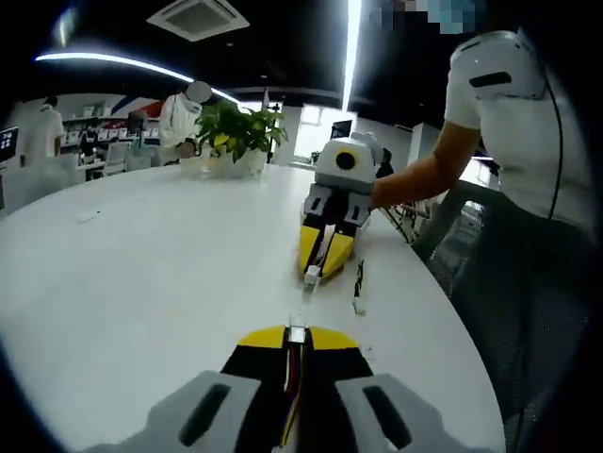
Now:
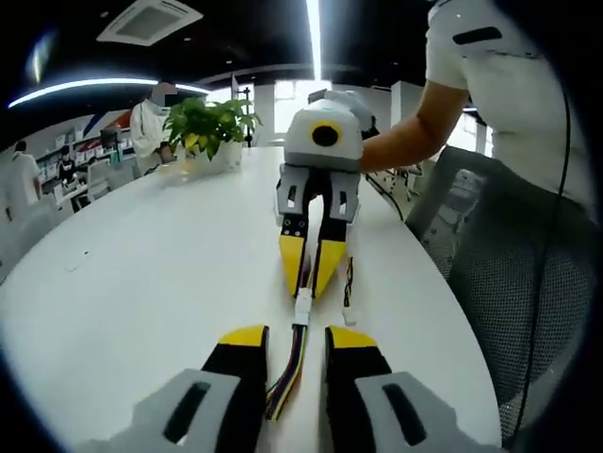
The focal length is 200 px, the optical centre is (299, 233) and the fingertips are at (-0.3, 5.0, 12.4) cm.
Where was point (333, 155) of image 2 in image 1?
[351, 177]
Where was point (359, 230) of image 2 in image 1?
[368, 241]
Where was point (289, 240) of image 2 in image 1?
[308, 230]
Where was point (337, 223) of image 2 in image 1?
[349, 225]
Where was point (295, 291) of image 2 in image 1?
[305, 267]
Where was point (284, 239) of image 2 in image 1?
[304, 228]
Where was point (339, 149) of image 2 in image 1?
[357, 173]
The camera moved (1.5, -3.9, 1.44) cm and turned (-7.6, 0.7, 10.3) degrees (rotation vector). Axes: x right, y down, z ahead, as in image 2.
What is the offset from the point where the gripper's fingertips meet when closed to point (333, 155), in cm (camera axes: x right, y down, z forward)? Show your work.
Same point in image 1: (351, 177)
Lens distortion: too large to triangulate
Estimated depth ≈ 17.4 cm
Right of the camera ≈ 3.1 cm
Down from the camera ≈ -7.3 cm
From the fingertips = (right, down, depth) - fingertips = (3.1, -7.3, 17.4) - (-0.3, 5.0, 12.4) = (3.4, -12.3, 5.0) cm
Is that point where the fingertips would close? no
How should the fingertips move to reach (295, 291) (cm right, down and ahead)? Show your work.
Same point in image 1: (305, 267)
Lens distortion: small
With the camera's turn undone = (305, 267) rotated by (7.6, -0.7, -10.3) degrees = (306, 239)
Parallax in y = 239 - 291 = -52 px
Pixels from centre = 239 - 233 = 6 px
Depth = (focal length * move down - pixels from centre * move ahead) / parallax = (200 * (-3.9) - 6 * 1.44) / (-52) = (-780 - 8.64) / (-52) = -788.64 / (-52) = 15.2 cm
Right of the camera = (x - centre x) * depth / focal length = (295 - 299) * 15.2 / 200 = -0.3 cm
Down from the camera = (y - centre y) * depth / focal length = (291 - 233) * 15.2 / 200 = 4.4 cm
From the fingertips = (right, down, depth) - fingertips = (-0.3, 4.4, 15.2) - (-0.3, 5.0, 12.4) = (0.0, -0.6, 2.8) cm
Is that point where the fingertips would close? no
